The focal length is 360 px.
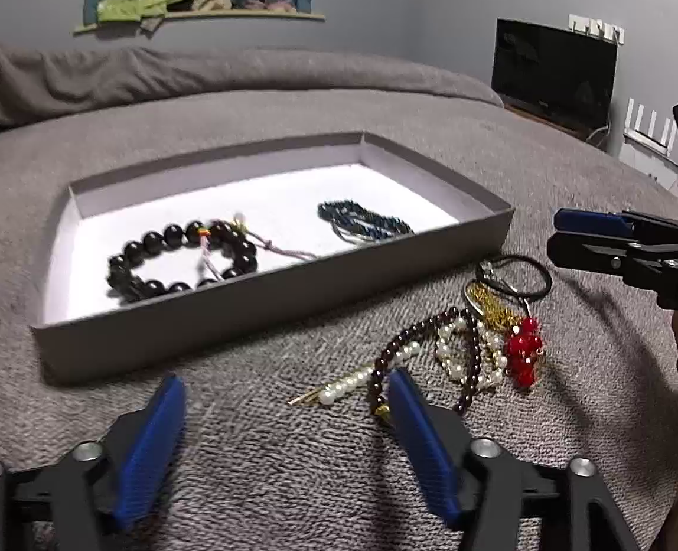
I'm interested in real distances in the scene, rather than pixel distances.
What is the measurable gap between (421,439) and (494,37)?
2363 millimetres

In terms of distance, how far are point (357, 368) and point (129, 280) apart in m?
0.122

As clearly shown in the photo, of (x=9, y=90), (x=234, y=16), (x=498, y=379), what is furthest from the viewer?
(x=234, y=16)

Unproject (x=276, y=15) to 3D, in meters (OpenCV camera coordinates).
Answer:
(-0.343, -1.730, 1.941)

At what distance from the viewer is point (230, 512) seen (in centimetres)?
9.7

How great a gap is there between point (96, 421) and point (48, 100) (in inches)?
35.00

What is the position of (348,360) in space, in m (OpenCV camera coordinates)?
(0.004, 0.036, 0.154)

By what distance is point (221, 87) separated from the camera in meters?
0.766

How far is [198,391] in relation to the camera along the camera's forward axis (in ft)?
0.425

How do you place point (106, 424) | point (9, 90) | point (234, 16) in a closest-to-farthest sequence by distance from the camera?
point (106, 424) → point (9, 90) → point (234, 16)

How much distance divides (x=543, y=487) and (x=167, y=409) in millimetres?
100

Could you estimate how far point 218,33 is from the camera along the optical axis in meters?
1.829

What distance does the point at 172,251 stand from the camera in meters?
0.212

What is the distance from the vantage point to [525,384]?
0.157 metres

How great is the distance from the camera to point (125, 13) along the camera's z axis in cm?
140.0

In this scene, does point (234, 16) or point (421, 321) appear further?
point (234, 16)

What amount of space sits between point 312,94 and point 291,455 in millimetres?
841

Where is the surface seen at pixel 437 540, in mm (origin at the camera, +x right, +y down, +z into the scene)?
(39, 93, 101)

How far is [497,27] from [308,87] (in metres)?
1.478

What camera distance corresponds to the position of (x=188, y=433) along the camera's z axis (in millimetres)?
114

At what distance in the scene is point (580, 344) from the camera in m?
0.193

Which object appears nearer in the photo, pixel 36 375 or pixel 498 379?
pixel 36 375

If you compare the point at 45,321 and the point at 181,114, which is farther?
the point at 181,114
